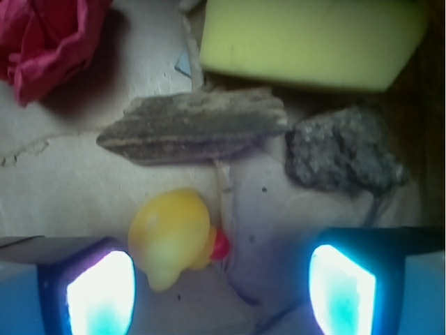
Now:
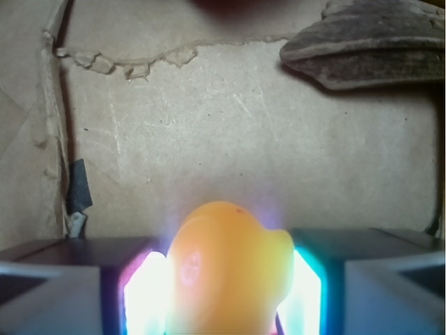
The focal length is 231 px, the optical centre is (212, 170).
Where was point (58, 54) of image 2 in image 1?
out of view
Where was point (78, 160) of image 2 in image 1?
out of view
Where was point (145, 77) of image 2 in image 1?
[14, 165]
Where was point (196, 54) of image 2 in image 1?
[47, 145]
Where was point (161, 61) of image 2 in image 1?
[23, 152]
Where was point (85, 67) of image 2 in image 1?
out of view
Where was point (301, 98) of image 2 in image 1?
[121, 170]
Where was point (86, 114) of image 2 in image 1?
out of view
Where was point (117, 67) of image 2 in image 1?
out of view
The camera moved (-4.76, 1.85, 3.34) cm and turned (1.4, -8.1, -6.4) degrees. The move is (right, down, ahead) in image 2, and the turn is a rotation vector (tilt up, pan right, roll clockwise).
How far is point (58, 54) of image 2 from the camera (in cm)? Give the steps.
Same point in image 1: out of view, so can't triangulate
Depth ≈ 6.7 cm
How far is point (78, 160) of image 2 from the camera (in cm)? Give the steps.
Same point in image 1: out of view, so can't triangulate
Depth ≈ 6.6 cm
